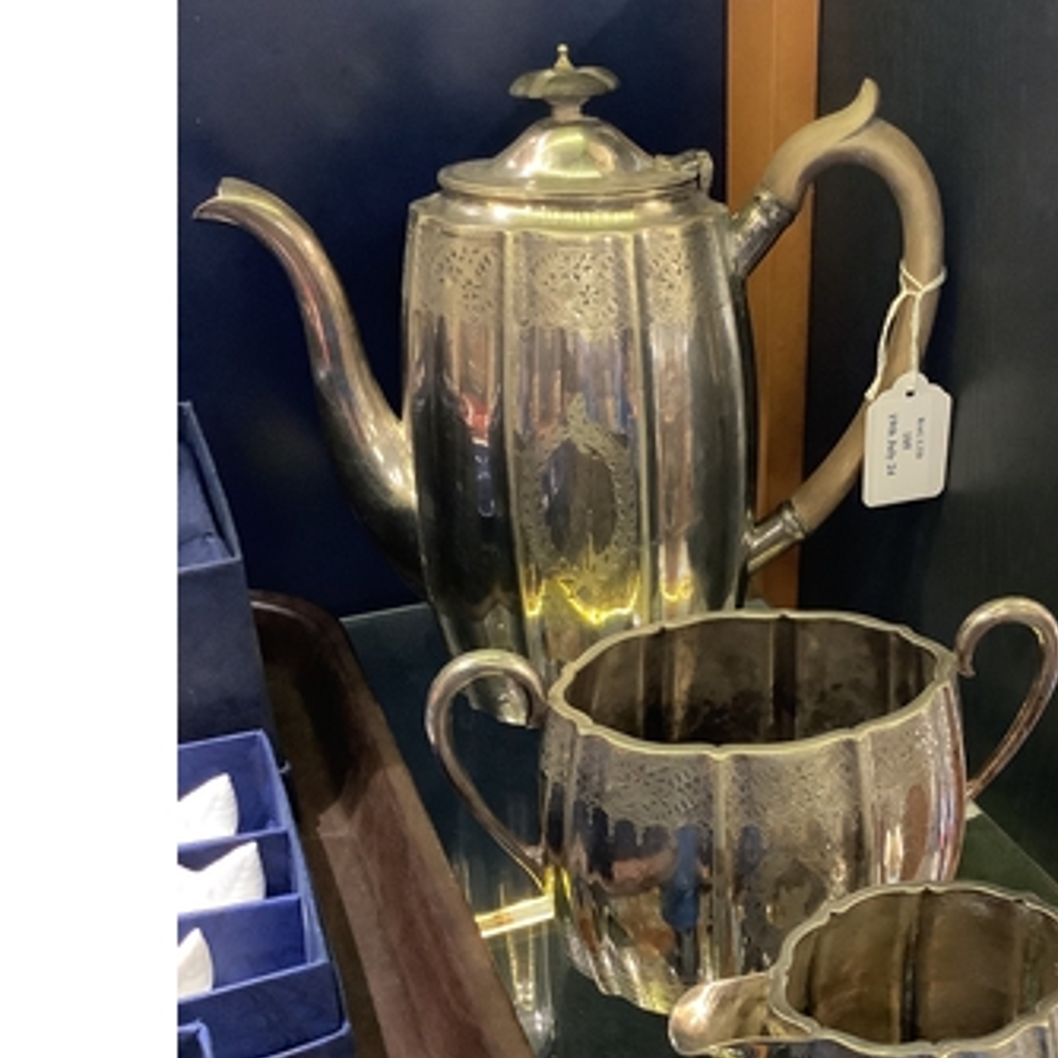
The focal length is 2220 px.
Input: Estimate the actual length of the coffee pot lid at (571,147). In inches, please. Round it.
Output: 3 inches
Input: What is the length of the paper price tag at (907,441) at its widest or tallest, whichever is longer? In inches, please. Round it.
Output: 2 inches
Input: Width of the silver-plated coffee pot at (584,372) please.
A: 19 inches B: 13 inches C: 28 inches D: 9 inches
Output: D
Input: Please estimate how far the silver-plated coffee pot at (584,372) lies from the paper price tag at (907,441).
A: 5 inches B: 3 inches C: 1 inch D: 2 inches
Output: A
